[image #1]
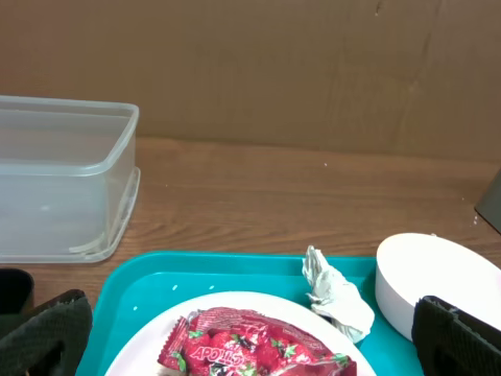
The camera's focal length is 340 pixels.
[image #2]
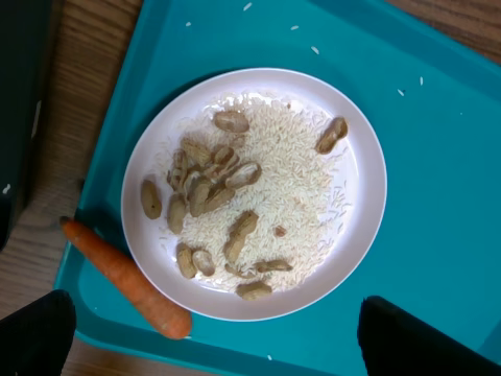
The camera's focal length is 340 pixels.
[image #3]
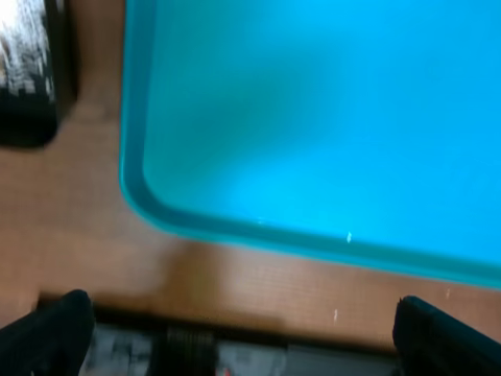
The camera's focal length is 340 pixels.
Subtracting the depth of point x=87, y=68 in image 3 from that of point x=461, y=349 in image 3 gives -15.4 cm.
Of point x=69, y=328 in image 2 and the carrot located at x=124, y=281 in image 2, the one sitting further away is the carrot located at x=124, y=281 in image 2.
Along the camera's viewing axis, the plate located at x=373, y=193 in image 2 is 25.7 cm out.
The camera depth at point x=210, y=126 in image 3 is 24.2 cm.
